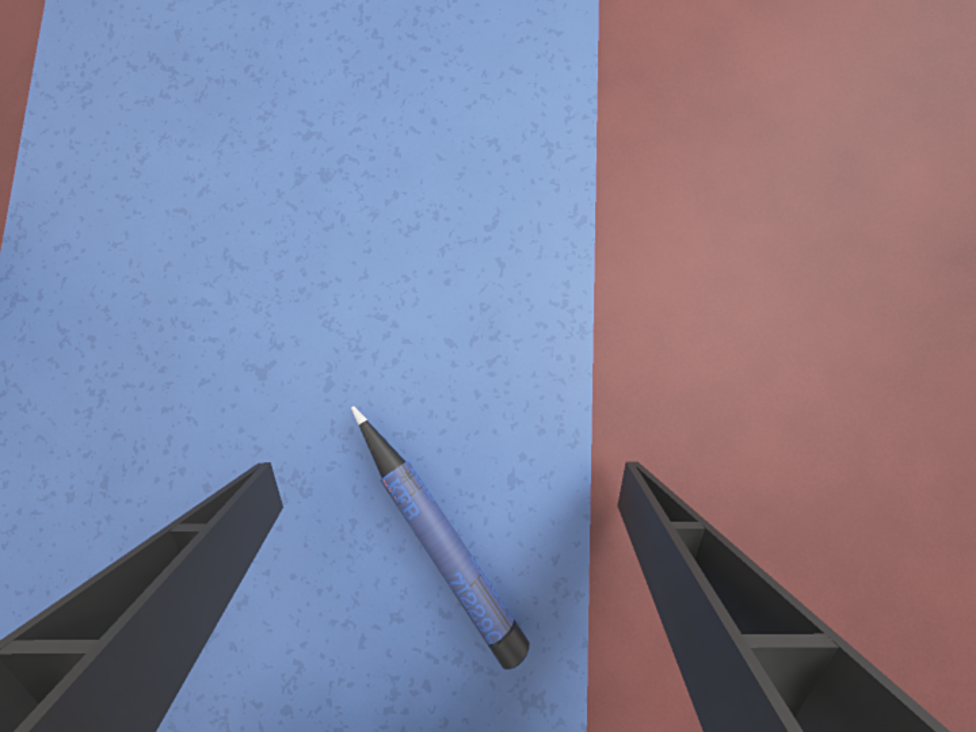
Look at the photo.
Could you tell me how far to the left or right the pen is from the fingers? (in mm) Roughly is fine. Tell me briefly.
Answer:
Probably 1 millimetre left.
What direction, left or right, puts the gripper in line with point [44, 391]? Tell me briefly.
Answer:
Easy: left.
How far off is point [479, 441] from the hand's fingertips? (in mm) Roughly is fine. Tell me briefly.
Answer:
About 18 millimetres straight-line.
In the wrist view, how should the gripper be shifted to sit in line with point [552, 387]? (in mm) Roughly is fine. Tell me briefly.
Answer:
I'd say 33 millimetres right and 21 millimetres up.
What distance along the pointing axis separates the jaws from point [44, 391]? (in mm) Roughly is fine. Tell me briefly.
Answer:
33 millimetres.
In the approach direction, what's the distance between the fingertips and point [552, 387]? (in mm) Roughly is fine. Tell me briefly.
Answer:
23 millimetres in the pointing direction.
